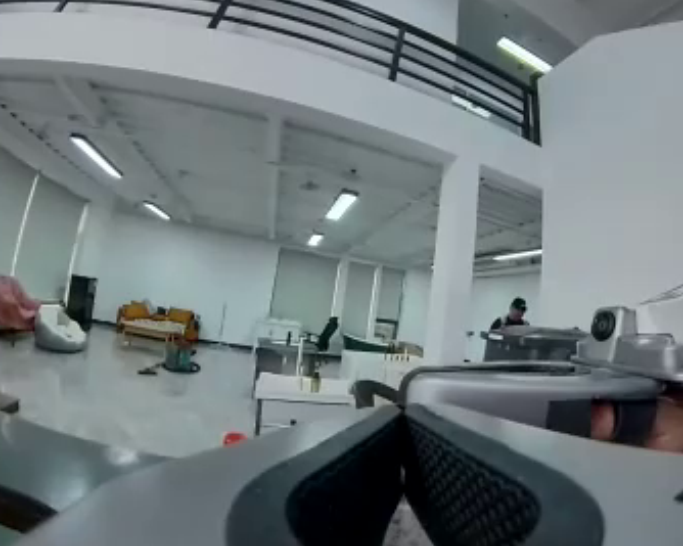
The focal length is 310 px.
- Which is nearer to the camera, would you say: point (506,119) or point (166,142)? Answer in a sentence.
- Out of point (506,119) and point (166,142), closest to the camera is point (506,119).
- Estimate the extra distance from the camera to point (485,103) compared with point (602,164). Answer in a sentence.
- In this image, point (485,103) is behind point (602,164) by roughly 71 cm.
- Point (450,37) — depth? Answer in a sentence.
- The camera sees point (450,37) at a depth of 259 cm.
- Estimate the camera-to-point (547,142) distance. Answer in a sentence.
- Point (547,142) appears at a camera distance of 234 cm.
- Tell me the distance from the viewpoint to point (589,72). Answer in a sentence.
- The camera is separated from point (589,72) by 185 cm.
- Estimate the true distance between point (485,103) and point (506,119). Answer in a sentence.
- Point (506,119) lies at a distance from point (485,103) of about 27 cm.
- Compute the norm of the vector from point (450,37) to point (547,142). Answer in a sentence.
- The real-world distance between point (450,37) and point (547,142) is approximately 151 cm.
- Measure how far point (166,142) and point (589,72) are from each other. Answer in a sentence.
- The direct distance between point (166,142) and point (589,72) works out to 441 cm.
